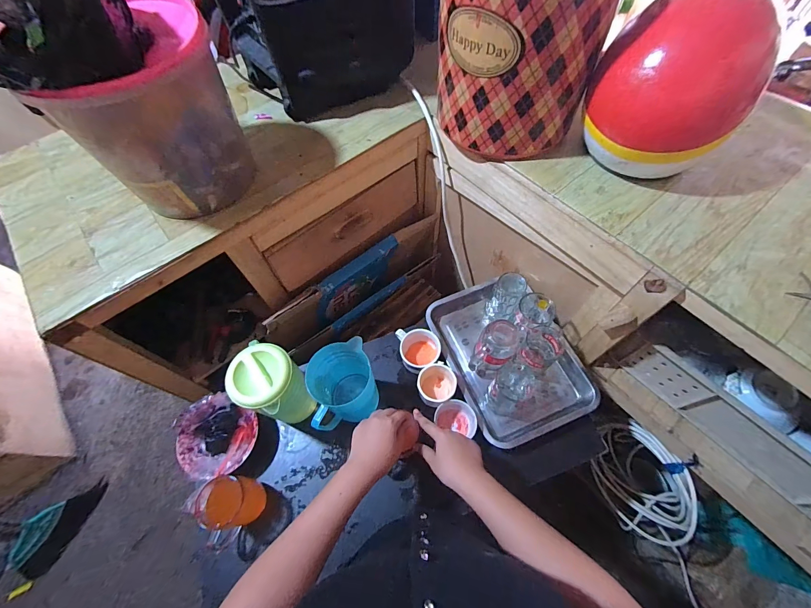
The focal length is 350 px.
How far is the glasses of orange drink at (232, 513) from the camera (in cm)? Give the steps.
Edges: (207, 544), (266, 492)
Actual size ≈ 14.1 cm
Size in the image = √((266 − 207)² + (544 − 492)²) = 79 px
Depth = focal length × actual size / size in the image = 350 × 14.1 / 79 = 62.5 cm
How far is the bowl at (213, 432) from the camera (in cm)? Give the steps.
Edges: (211, 394), (211, 479)
Actual size ≈ 16.9 cm
Size in the image = 479 − 394 = 85 px
Depth = focal length × actual size / size in the image = 350 × 16.9 / 85 = 69.6 cm
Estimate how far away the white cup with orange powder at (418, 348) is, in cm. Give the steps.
Edges: (399, 350), (441, 350)
Actual size ≈ 9.2 cm
Size in the image = 441 − 399 = 42 px
Depth = focal length × actual size / size in the image = 350 × 9.2 / 42 = 76.7 cm
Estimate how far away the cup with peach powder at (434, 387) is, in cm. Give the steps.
Edges: (436, 362), (436, 406)
Actual size ≈ 9.1 cm
Size in the image = 406 − 362 = 44 px
Depth = focal length × actual size / size in the image = 350 × 9.1 / 44 = 72.4 cm
